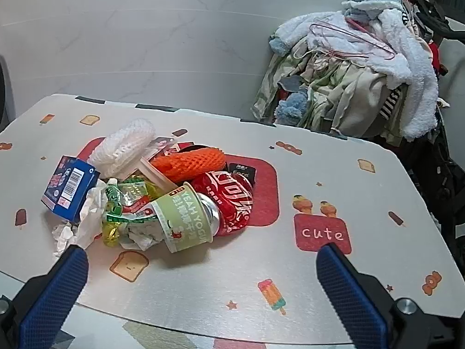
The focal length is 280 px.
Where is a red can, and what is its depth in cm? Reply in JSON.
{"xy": [231, 196], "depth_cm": 41.3}
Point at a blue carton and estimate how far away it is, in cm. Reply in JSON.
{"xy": [70, 187], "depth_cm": 33.3}
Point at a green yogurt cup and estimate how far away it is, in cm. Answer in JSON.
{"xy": [187, 217], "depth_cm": 33.0}
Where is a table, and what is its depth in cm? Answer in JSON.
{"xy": [288, 265], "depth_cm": 36.1}
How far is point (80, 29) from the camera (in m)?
1.10
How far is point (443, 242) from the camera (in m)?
0.39
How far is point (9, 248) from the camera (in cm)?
33.4
